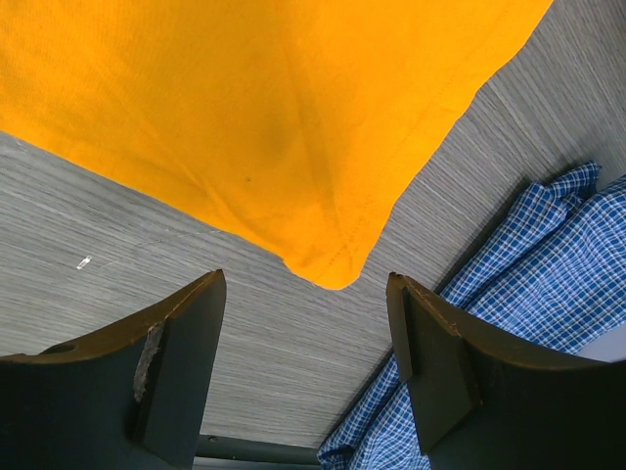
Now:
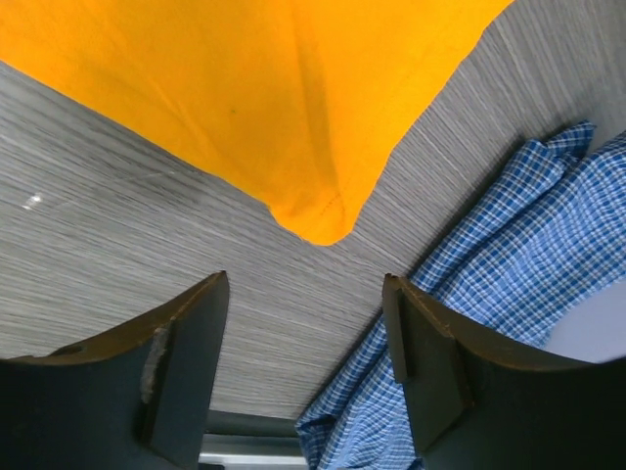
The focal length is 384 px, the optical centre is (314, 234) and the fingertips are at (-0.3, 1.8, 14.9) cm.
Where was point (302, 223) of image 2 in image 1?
[313, 271]
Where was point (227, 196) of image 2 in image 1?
[245, 249]
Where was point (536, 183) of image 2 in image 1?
[540, 225]
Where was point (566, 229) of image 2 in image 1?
[575, 268]
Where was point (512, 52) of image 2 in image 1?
[508, 106]
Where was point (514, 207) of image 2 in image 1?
[519, 247]
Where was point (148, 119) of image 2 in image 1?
[176, 193]
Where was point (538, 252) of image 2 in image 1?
[548, 289]
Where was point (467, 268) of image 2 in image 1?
[476, 306]
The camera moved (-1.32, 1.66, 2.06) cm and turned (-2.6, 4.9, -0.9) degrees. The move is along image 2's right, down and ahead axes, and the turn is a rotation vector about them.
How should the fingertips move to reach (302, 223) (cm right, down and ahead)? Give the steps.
Match in image 1: (313, 271)
Lens distortion: small
Without the rotation = (313, 271) rotated by (2.6, -4.9, 0.9) degrees = (280, 253)
Shift in y = 253 - 223 = 30 px
Pixels from centre = 253 - 234 = 19 px
Depth = (focal length * move down - pixels from centre * move ahead) / shift = (384 * 1.66 - 19 * 2.06) / 30 = (637.44 - 39.14) / 30 = 598.3 / 30 = 19.9 cm
Right of the camera = (x - centre x) * depth / focal length = (302 - 314) * 19.9 / 384 = -0.6 cm
Down from the camera = (y - centre y) * depth / focal length = (223 - 234) * 19.9 / 384 = -0.6 cm
From the fingertips = (right, down, depth) - fingertips = (-0.6, -0.6, 19.9) - (-0.3, 1.8, 14.9) = (-0.3, -2.4, 5.0) cm
Between the fingers? no
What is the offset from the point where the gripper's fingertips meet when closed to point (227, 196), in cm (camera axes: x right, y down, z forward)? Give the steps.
Match in image 1: (245, 249)
Lens distortion: small
Without the rotation = (245, 249) rotated by (2.6, -4.9, 0.9) degrees = (210, 230)
Shift in y = 230 - 196 = 34 px
Pixels from centre = 230 - 234 = -4 px
Depth = (focal length * move down - pixels from centre * move ahead) / shift = (384 * 1.66 - (-4) * 2.06) / 34 = (637.44 - (-8.24)) / 34 = 645.68 / 34 = 19.0 cm
Right of the camera = (x - centre x) * depth / focal length = (227 - 314) * 19.0 / 384 = -4.3 cm
Down from the camera = (y - centre y) * depth / focal length = (196 - 234) * 19.0 / 384 = -1.9 cm
From the fingertips = (right, down, depth) - fingertips = (-4.3, -1.9, 19.0) - (-0.3, 1.8, 14.9) = (-4.0, -3.7, 4.1) cm
Between the fingers? no
